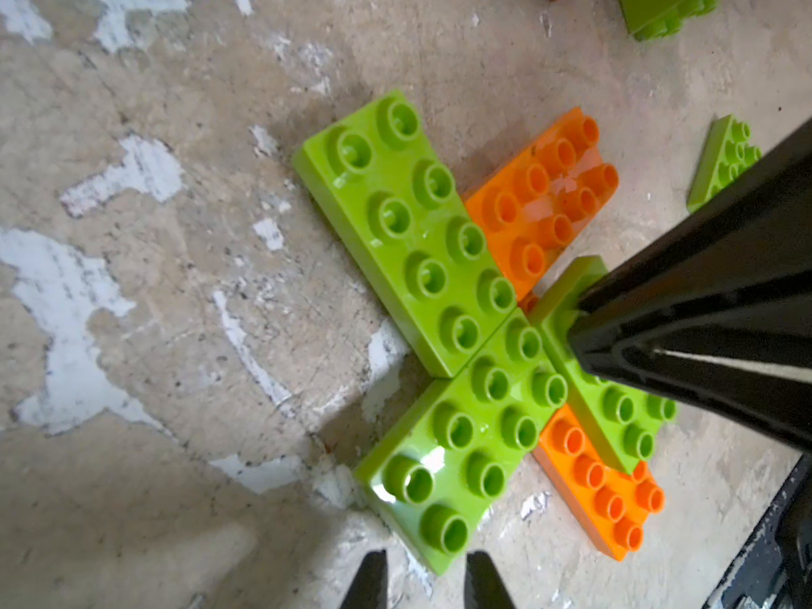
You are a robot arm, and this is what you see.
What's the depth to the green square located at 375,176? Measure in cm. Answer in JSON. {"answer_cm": 10.7}
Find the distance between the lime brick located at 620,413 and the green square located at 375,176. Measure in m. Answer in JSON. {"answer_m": 0.106}
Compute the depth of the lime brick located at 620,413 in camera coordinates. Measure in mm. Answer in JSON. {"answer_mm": 149}
